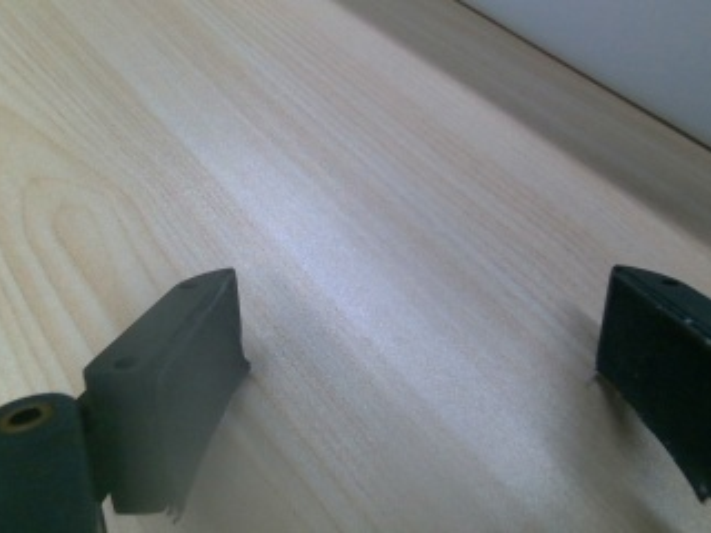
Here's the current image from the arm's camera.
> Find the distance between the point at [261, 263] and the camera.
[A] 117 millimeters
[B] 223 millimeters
A
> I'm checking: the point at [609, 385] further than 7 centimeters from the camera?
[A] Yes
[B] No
A
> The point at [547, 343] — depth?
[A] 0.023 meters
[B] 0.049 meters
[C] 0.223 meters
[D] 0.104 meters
D
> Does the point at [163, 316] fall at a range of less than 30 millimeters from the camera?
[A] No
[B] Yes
A
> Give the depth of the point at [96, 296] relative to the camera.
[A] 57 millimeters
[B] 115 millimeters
B
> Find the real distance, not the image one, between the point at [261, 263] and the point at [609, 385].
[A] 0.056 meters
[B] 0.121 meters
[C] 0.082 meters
C
